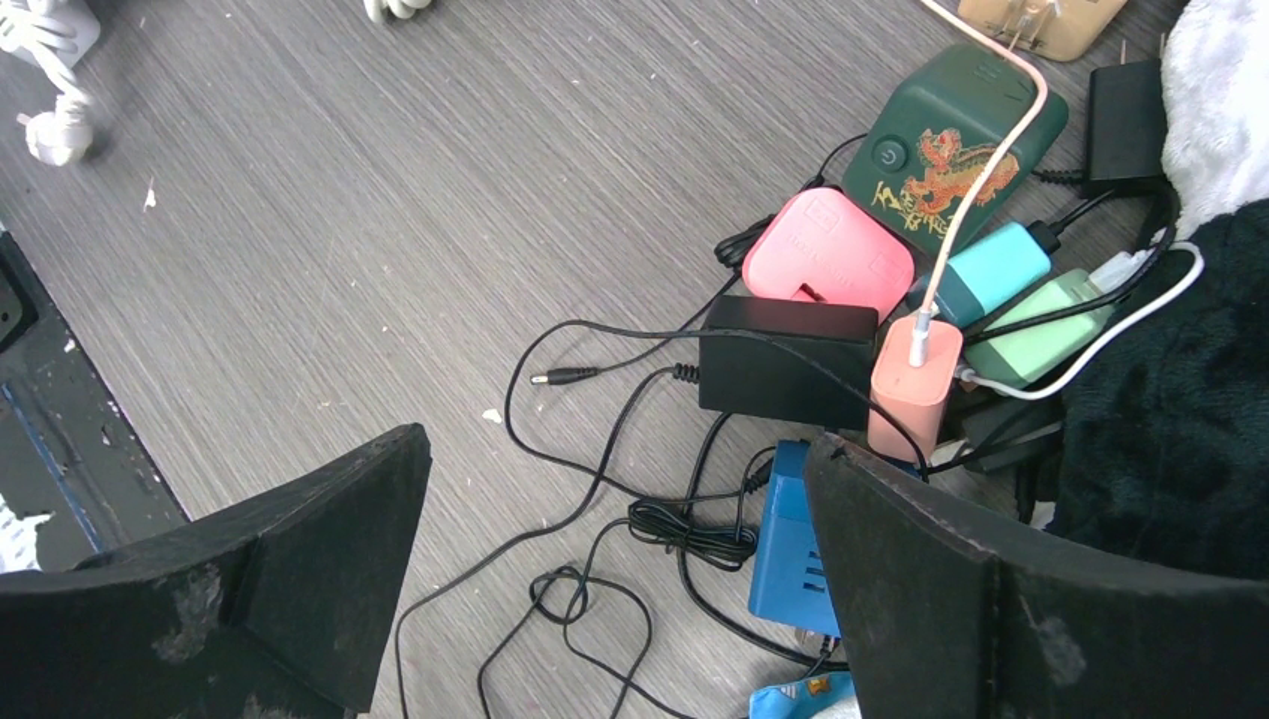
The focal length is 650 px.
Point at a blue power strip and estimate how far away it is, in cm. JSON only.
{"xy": [790, 599], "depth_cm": 24.5}
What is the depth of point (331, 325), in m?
0.373
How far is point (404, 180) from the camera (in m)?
0.369
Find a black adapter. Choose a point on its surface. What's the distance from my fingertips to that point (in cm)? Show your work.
Where the fingertips would meet: pixel (613, 446), depth ≈ 14.9 cm
Black adapter: pixel (1126, 131), depth ≈ 25.8 cm
Forward = object depth - fingertip depth = 25.8 - 14.9 = 10.9 cm
Right of the fingertips ≈ 20.4 cm
Down from the fingertips ≈ -11.3 cm
Distance = sqrt(forward^2 + right^2 + down^2) = sqrt(10.9^2 + 20.4^2 + (-11.3)^2) = 25.7 cm
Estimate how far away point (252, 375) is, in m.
0.384
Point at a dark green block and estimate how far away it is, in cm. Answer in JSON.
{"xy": [958, 104], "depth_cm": 23.0}
